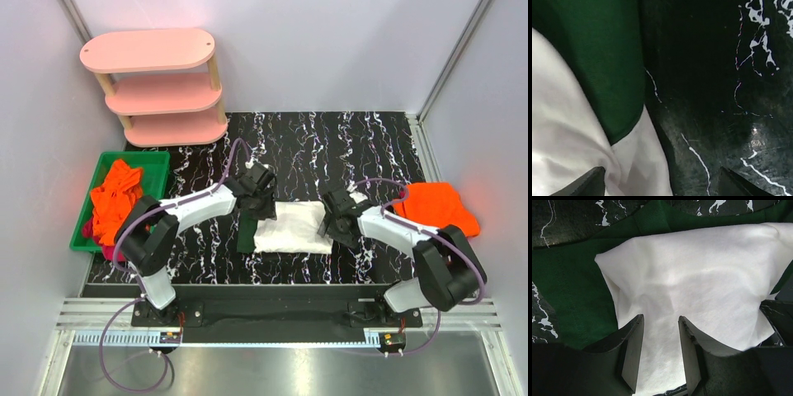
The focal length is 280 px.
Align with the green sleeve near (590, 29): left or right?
I'd say left.
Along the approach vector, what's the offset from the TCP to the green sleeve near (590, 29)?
Looks like 0.038 m.
